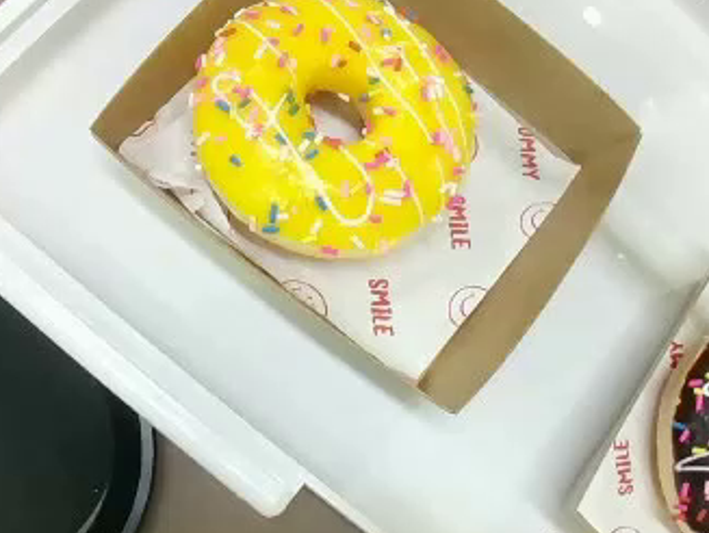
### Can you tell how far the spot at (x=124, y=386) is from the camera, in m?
I'd estimate 0.223 meters.

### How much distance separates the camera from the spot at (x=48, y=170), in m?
The spot at (x=48, y=170) sits about 0.244 meters away.

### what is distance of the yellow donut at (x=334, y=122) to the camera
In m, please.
I'd say 0.258 meters.

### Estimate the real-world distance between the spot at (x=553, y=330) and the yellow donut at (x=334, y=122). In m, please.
That's roughly 0.107 meters.

